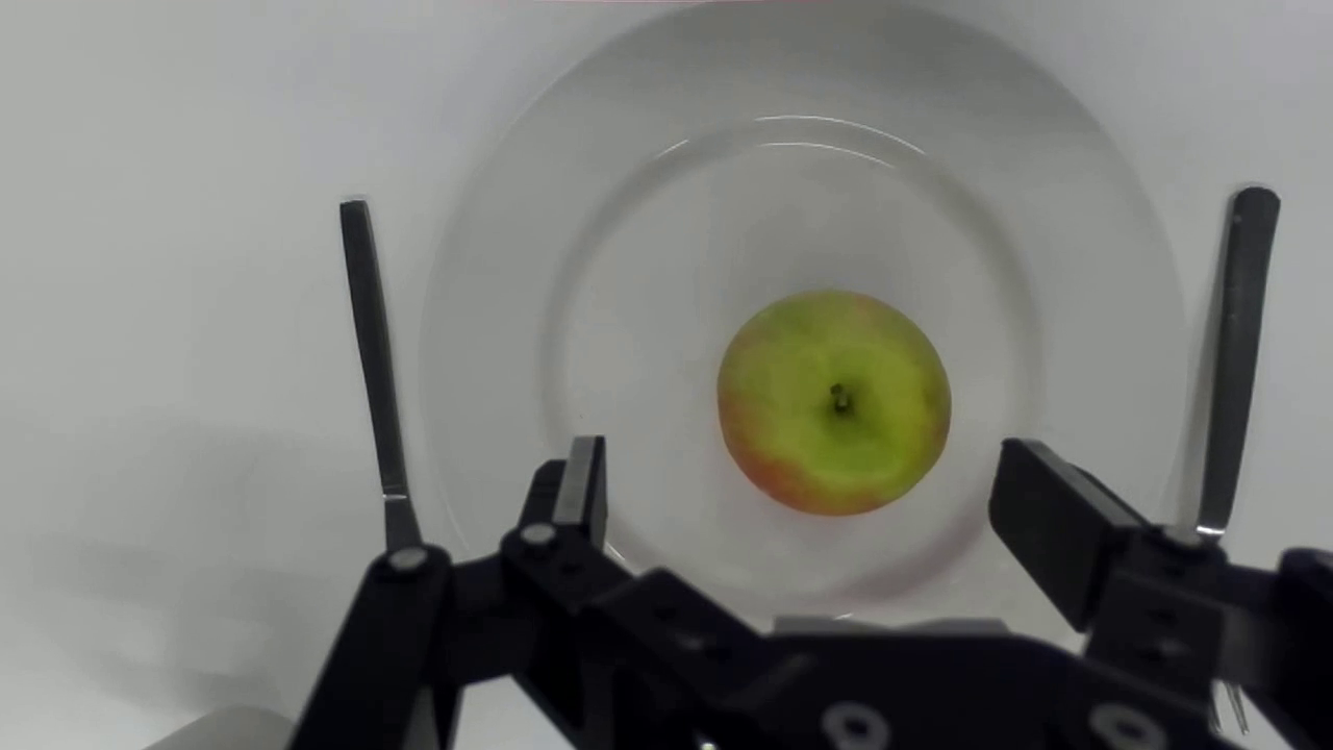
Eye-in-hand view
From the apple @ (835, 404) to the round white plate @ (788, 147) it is eleven centimetres.
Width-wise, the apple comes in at six centimetres.
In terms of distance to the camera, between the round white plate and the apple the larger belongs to the round white plate.
